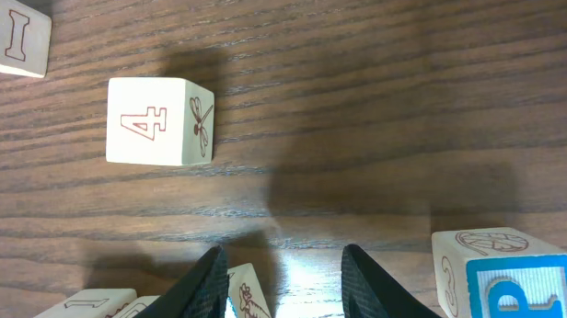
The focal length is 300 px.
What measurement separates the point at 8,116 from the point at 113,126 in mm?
90

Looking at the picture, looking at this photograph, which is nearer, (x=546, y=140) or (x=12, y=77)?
(x=546, y=140)

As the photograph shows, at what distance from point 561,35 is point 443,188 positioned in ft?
0.233

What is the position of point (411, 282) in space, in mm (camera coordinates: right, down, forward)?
(52, 50, 121)

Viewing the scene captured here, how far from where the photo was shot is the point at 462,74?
0.384ft

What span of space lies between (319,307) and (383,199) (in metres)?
0.053

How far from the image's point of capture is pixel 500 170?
4.54 inches

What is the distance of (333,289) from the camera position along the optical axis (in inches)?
4.94

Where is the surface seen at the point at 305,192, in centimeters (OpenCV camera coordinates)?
(0.9, 1.4, 12.7)

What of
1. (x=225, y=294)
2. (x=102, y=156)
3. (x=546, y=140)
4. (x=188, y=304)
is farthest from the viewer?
(x=102, y=156)

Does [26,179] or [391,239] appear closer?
[391,239]

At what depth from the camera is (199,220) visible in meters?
0.134

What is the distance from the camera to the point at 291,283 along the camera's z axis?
0.420 ft

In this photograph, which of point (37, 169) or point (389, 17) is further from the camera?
point (37, 169)

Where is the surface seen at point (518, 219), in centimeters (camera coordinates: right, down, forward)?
(9.0, 2.3, 11.4)

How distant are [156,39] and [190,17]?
1.9cm

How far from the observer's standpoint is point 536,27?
0.370 feet

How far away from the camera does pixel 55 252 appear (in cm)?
14.5

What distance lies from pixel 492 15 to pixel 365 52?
0.161 ft

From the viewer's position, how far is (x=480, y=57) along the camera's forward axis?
0.116m

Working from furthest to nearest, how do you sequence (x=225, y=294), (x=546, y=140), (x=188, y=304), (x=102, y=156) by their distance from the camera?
1. (x=102, y=156)
2. (x=546, y=140)
3. (x=225, y=294)
4. (x=188, y=304)

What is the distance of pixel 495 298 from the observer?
8.8cm

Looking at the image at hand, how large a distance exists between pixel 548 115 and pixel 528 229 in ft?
0.144
